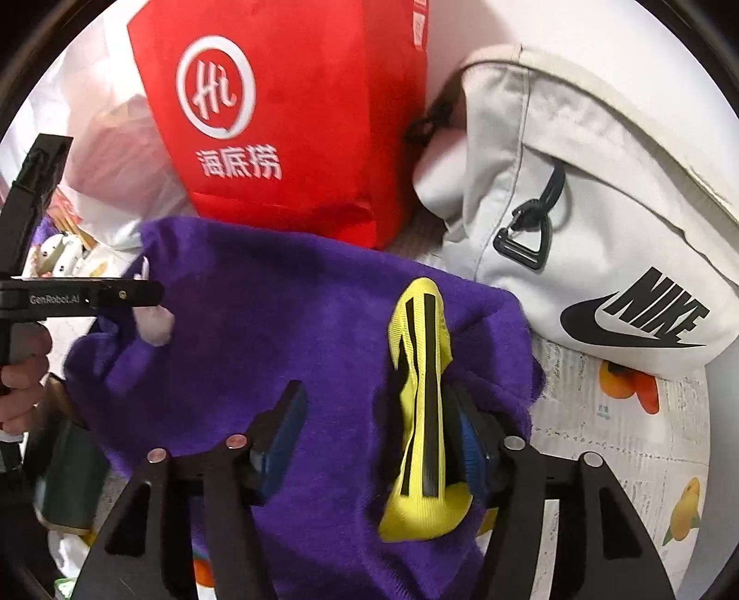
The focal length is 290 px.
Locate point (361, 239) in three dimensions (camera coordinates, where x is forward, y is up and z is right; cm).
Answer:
(20.2, 5.4, -1.0)

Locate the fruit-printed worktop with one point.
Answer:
(624, 439)

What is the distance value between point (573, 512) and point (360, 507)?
0.109m

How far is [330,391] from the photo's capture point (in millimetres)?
168

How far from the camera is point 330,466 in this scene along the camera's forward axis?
0.463 feet

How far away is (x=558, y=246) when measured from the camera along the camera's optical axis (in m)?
0.131

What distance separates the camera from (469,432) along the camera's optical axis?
0.078m

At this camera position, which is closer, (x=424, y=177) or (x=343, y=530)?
(x=343, y=530)

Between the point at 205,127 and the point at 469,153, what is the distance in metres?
0.191

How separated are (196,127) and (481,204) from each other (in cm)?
22.2

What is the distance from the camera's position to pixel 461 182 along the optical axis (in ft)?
0.532

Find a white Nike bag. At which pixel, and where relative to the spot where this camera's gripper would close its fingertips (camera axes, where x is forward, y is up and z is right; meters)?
(601, 207), offset (-0.023, 0.092, 0.116)

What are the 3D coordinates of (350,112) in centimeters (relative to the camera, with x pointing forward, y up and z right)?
(12.5, 10.9, -1.3)

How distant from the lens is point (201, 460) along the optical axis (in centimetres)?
6.4

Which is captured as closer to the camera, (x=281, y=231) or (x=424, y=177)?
(x=424, y=177)

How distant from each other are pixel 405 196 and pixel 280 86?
12.9 centimetres

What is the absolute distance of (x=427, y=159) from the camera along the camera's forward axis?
6.87 inches

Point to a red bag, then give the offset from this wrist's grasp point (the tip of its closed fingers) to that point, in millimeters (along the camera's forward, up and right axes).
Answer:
(296, 115), offset (3, 153, -47)

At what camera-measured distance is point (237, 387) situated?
171mm
